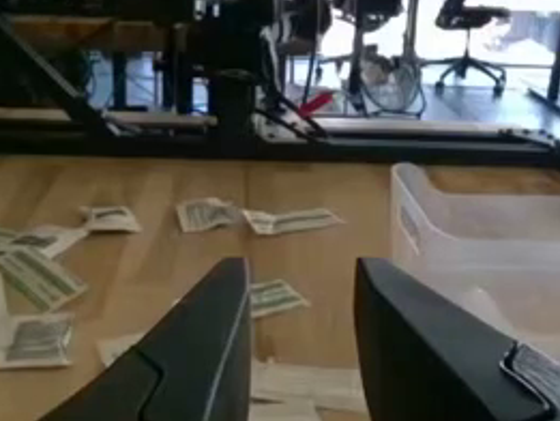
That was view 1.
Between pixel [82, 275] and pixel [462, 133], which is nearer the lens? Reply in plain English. The nearer one is pixel [82, 275].
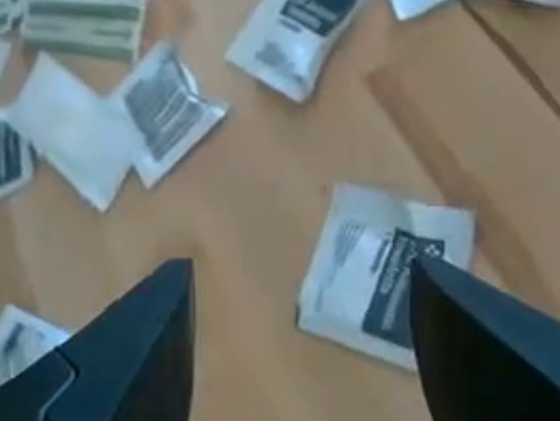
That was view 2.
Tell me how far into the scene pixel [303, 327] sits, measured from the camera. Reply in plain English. Its depth is about 0.25 m.
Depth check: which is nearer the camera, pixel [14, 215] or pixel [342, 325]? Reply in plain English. Closer: pixel [342, 325]
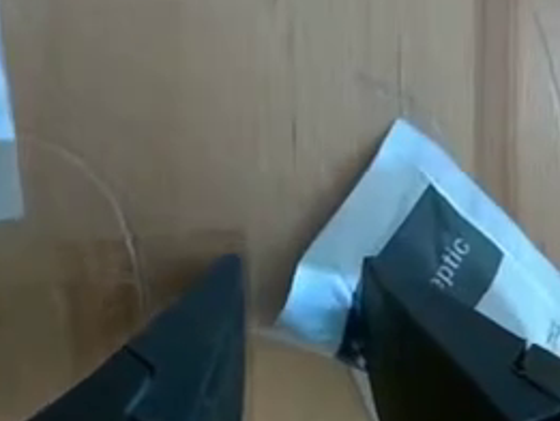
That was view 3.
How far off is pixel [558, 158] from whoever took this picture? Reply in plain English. Somewhere near 0.13 m.
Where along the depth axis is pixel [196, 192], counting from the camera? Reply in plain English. That's 0.11 m.
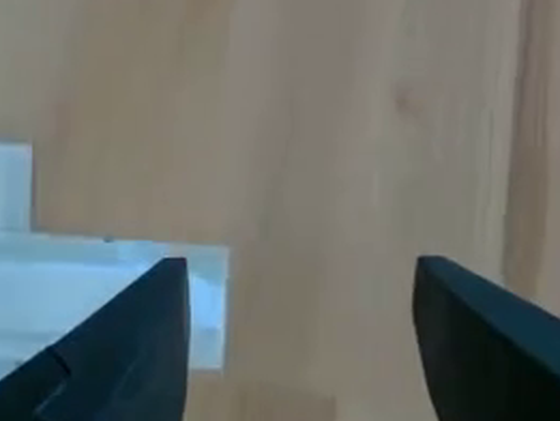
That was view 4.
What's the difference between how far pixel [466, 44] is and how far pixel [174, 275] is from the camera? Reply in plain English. My estimate is 0.11 m.
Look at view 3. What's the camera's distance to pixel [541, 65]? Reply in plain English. Depth: 0.13 m.
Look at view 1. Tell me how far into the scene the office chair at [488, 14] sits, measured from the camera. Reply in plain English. Somewhere near 4.04 m.
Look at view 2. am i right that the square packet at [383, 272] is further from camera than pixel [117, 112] nope
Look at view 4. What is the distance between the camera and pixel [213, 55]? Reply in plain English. Maybe 0.20 m.
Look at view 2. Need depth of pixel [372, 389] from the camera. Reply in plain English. 0.23 m or so.
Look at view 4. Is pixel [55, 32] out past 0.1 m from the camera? yep
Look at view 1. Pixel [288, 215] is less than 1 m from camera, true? yep
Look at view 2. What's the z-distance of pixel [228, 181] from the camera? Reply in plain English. The camera is 0.28 m from pixel [228, 181].
